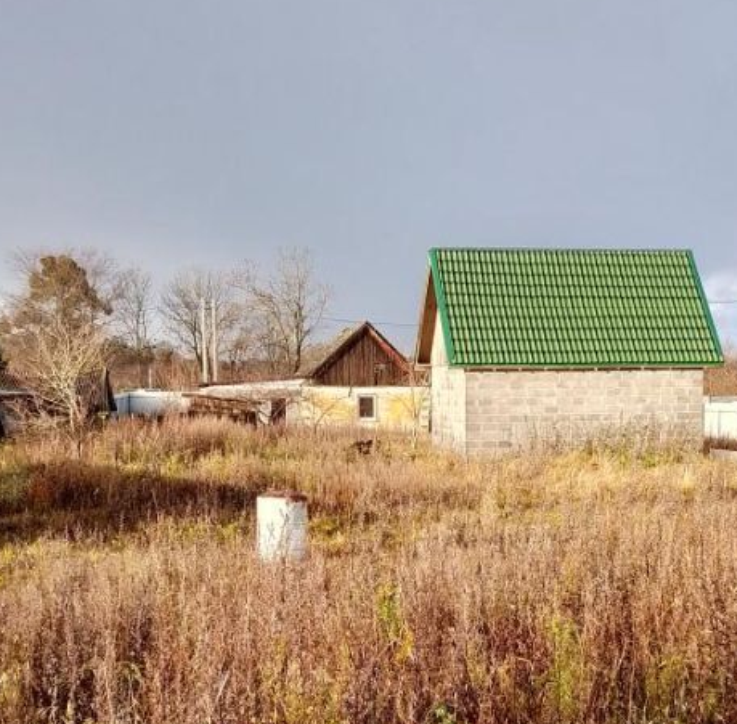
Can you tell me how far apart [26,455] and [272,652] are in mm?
14931

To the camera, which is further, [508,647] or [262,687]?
[508,647]

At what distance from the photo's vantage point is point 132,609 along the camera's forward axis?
4919 mm

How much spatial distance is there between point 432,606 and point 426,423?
24.8 metres

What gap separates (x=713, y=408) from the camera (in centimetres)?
2573

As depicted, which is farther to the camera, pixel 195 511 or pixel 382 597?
pixel 195 511

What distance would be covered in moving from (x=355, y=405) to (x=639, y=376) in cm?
1654

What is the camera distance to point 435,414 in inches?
803

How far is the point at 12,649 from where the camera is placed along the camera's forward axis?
4412 mm

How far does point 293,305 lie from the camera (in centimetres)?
5369

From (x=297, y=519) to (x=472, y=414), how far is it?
10335 mm

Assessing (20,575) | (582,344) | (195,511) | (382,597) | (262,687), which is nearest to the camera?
(262,687)

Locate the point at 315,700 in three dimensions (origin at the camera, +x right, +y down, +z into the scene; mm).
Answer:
(-215, 1391, 3278)

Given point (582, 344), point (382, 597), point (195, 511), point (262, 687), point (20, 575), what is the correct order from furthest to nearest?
point (582, 344) > point (195, 511) > point (20, 575) > point (382, 597) > point (262, 687)

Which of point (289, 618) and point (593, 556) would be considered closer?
point (289, 618)

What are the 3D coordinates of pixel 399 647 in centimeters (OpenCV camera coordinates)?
(17, 150, 415)

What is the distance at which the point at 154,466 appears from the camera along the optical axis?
1548 cm

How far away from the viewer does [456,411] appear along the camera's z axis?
17864 millimetres

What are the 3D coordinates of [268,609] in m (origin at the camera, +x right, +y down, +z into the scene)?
(-0.54, 1.35, 4.32)

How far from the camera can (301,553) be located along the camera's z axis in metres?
7.07

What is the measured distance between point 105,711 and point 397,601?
2.12 metres

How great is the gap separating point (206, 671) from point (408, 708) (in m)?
0.92

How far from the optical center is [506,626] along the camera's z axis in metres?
4.17
